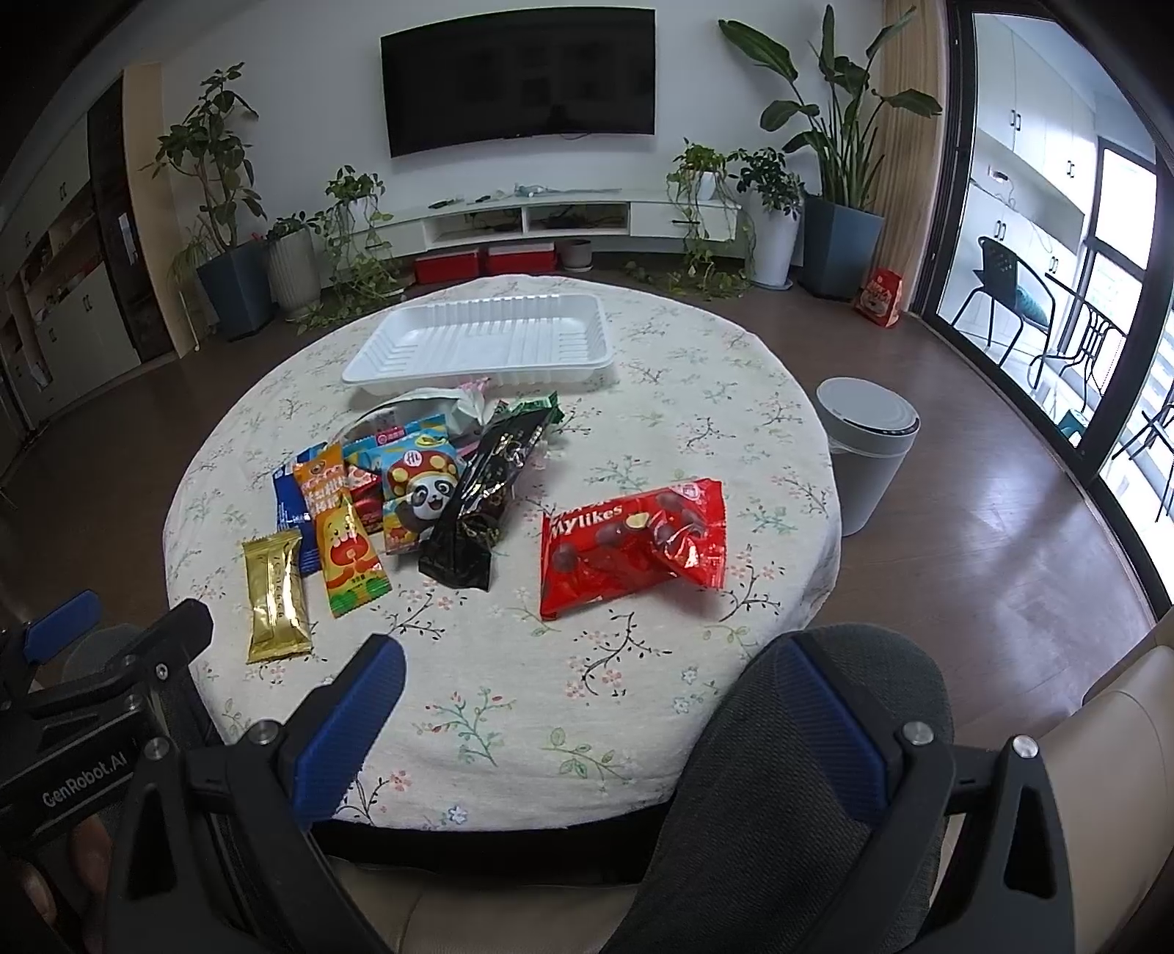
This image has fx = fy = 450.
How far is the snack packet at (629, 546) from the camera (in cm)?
25.9
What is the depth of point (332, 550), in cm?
25.7
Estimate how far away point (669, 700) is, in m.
0.214
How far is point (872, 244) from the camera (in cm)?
208.8
